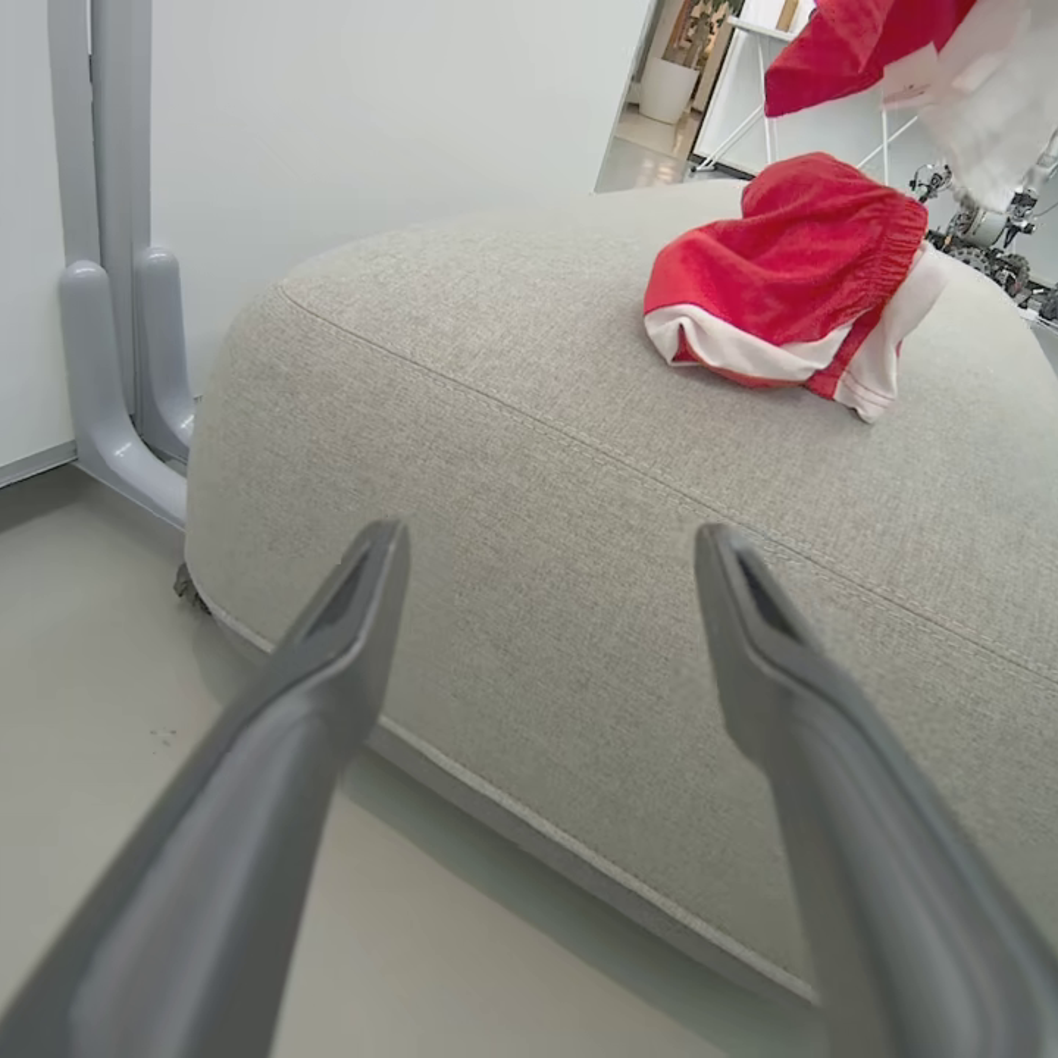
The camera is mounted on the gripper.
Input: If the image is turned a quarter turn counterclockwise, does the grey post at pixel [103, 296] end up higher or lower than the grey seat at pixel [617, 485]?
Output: lower
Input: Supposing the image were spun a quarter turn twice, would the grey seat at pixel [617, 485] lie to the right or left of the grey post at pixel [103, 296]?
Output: left
